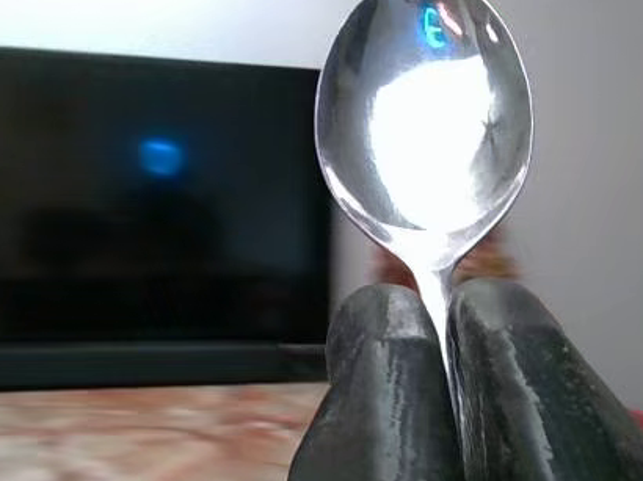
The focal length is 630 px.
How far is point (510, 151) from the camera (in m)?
0.111
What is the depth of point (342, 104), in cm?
11.7
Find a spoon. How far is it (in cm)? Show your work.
Pixel: (424, 118)
Edges: (316, 134), (511, 202)
Span in the image = sqrt((511 - 316)^2 + (202 - 134)^2) = 207 px
Real span: about 3.9 cm
Depth = focal length * real span / span in the image = 630 * 3.9 / 207 = 11.9 cm
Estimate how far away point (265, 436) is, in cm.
62.1
